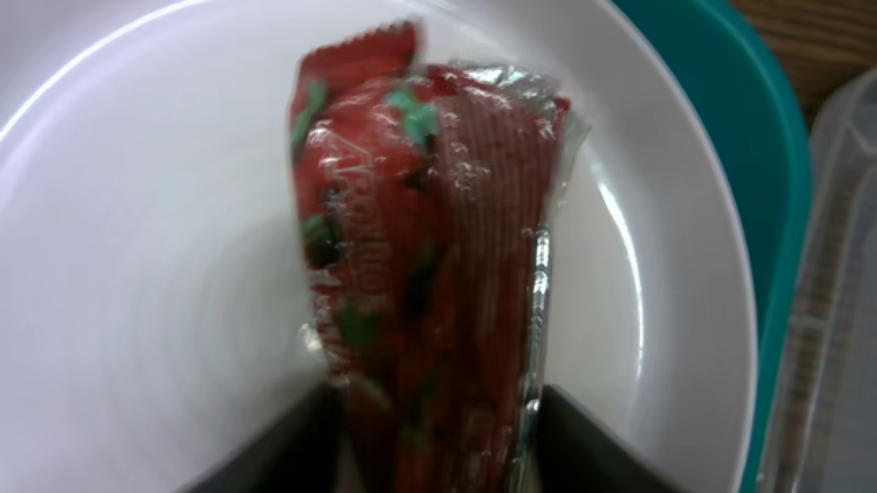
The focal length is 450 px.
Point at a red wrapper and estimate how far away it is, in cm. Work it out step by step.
Pixel: (428, 152)
Edge pixels: (304, 242), (531, 280)
Apparent size = sqrt((531 - 304)^2 + (280 - 242)^2) = 230 px
Actual size: about 4.4 cm
Depth = focal length * actual size / apparent size = 450 * 4.4 / 230 = 8.6 cm
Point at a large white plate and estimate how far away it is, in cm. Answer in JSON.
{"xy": [156, 360], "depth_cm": 9.7}
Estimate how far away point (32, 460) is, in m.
0.09
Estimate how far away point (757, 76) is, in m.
0.10
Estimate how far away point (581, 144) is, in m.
0.09
